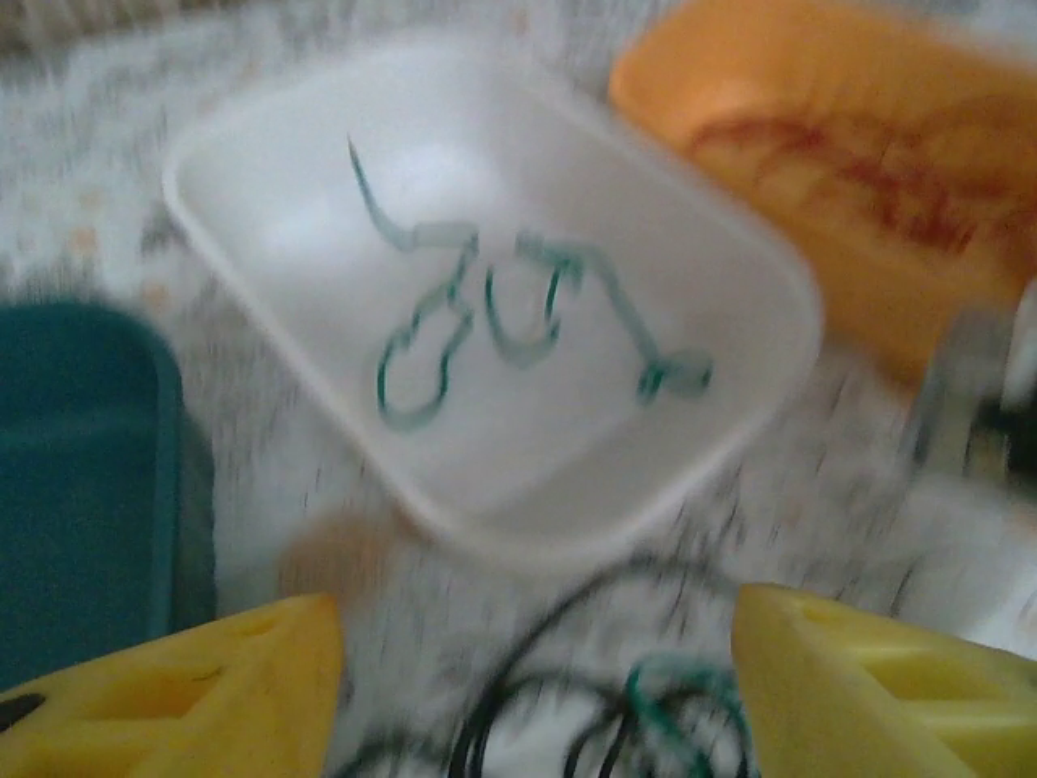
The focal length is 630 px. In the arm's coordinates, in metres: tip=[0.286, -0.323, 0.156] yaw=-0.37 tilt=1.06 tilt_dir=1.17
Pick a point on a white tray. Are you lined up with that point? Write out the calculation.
White tray: at (648, 243)
Where the gripper would land if it went straight down: (515, 729)
Error right in the image ≈ 0.057 m
Error up in the image ≈ 0.183 m
Image right, in the arm's axes = (cos(yaw), sin(yaw)) = (cos(-0.37), sin(-0.37)) = (0.932, -0.362)
Image up, in the arm's axes = (-sin(yaw), cos(yaw)) = (0.362, 0.932)
Move = error right × image right + error up × image up = 0.057 × (0.932, -0.362) + 0.183 × (0.362, 0.932) = (0.119, 0.150) m
Goal = tip + move = (0.286, -0.323) + (0.119, 0.150) = (0.405, -0.173) m
Length of the move = √(0.119² + 0.150²) = 0.191 m
Lined up (within 0.02 m)? 0.191 ≥ 0.02, so no
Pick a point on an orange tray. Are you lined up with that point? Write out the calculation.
Orange tray: at (762, 73)
Where the gripper would land if it went straight down: (515, 729)
Error right in the image ≈ 0.144 m
Error up in the image ≈ 0.335 m
Image right, in the arm's axes = (cos(yaw), sin(yaw)) = (cos(-0.37), sin(-0.37)) = (0.932, -0.362)
Image up, in the arm's axes = (-sin(yaw), cos(yaw)) = (0.362, 0.932)
Move = error right × image right + error up × image up = 0.144 × (0.932, -0.362) + 0.335 × (0.362, 0.932) = (0.255, 0.260) m
Goal = tip + move = (0.286, -0.323) + (0.255, 0.260) = (0.541, -0.063) m
Length of the move = √(0.255² + 0.260²) = 0.364 m
Lined up (within 0.02 m)? 0.364 ≥ 0.02, so no
